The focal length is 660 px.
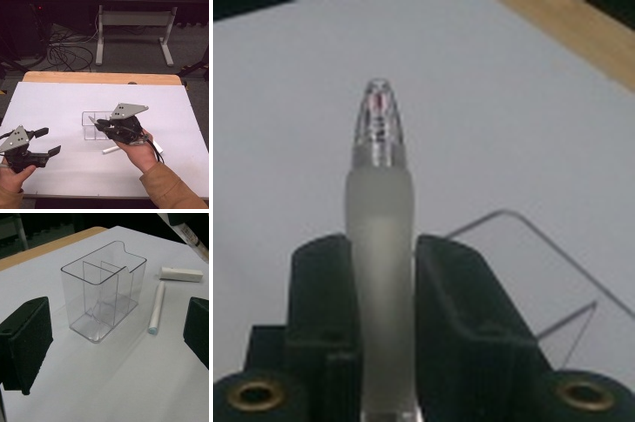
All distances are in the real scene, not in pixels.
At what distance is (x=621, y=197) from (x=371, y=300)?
33.8 cm

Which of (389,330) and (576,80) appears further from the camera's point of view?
(576,80)

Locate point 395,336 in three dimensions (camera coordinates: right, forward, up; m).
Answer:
(-0.004, 0.090, -0.017)

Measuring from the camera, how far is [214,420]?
2.36 inches

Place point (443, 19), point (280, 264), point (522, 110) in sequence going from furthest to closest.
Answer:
point (443, 19), point (522, 110), point (280, 264)

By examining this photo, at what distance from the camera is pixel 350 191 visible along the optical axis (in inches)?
3.81

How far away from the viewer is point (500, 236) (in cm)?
36.9

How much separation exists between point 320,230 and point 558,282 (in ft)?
0.416

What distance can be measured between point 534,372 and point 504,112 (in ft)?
1.281

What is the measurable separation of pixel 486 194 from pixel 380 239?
301mm

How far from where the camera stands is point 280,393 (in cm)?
6.5

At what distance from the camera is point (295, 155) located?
0.393m

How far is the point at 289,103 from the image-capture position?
0.429 m

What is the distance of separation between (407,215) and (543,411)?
0.038 meters

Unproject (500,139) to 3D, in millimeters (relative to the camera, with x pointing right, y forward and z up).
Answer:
(46, 431, 44)

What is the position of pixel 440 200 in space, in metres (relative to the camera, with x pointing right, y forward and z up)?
(0.008, 0.383, 0.006)

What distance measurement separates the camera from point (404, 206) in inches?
3.80

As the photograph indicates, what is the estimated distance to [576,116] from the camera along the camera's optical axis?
0.462 metres

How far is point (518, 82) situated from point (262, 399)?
1.434 feet

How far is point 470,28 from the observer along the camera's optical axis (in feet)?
1.735

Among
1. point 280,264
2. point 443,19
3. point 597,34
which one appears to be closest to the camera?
point 280,264

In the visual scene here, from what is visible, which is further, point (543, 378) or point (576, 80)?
point (576, 80)

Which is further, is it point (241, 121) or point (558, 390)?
point (241, 121)
